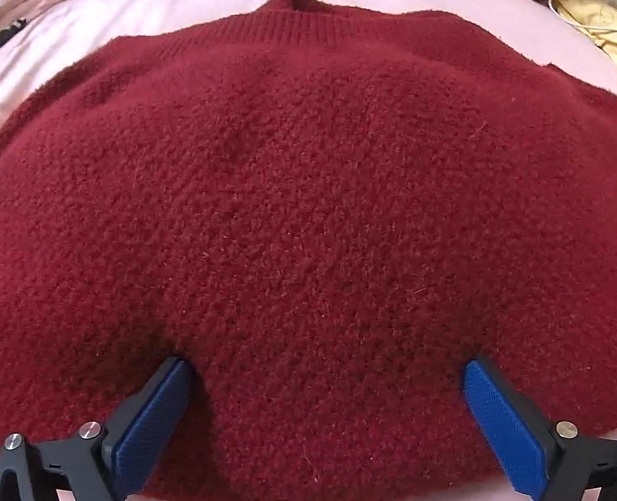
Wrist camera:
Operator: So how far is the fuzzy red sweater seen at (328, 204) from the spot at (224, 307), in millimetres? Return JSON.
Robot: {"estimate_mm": 48}
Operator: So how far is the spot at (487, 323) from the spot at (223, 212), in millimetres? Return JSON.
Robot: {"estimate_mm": 100}
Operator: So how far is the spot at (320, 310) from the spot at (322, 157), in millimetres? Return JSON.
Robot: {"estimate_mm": 55}
